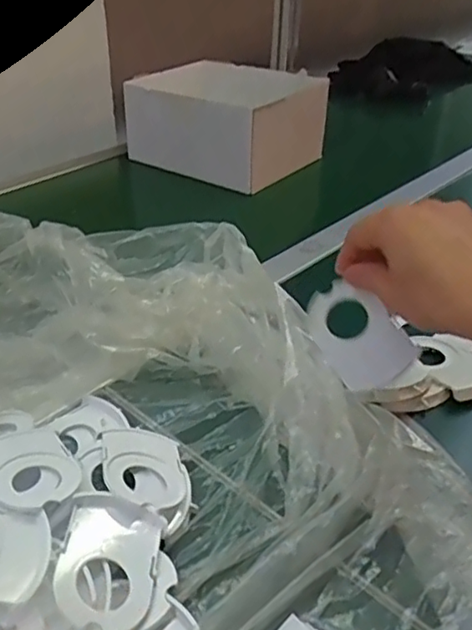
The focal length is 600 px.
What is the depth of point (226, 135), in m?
0.806
